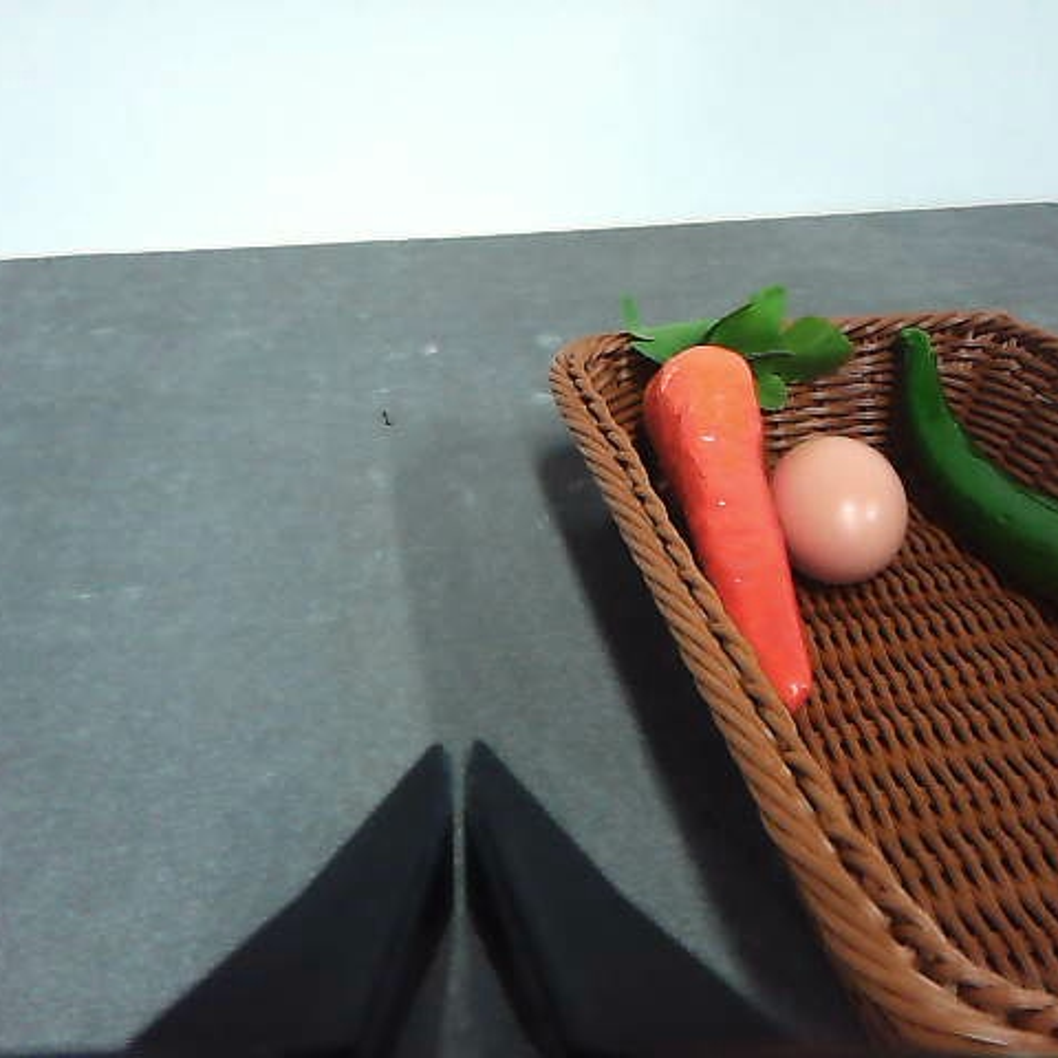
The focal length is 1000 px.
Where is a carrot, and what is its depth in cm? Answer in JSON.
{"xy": [730, 497], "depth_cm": 31.8}
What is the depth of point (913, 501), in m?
0.375
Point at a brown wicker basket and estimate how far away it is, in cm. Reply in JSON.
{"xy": [973, 752], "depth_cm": 27.3}
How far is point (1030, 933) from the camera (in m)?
0.227
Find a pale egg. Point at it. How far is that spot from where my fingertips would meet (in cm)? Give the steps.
Where the fingertips would meet: at (467, 770), depth ≈ 12.3 cm
Pale egg: at (838, 510), depth ≈ 31.7 cm
Forward = object depth - fingertip depth = 31.7 - 12.3 = 19.4 cm
Right of the fingertips ≈ 11.9 cm
Down from the fingertips ≈ -3.6 cm
Total distance = sqrt(forward^2 + right^2 + down^2) = sqrt(19.4^2 + 11.9^2 + (-3.6)^2) = 23.0 cm
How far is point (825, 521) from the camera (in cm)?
31.7
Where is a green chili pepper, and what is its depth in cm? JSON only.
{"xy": [1030, 530], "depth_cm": 32.0}
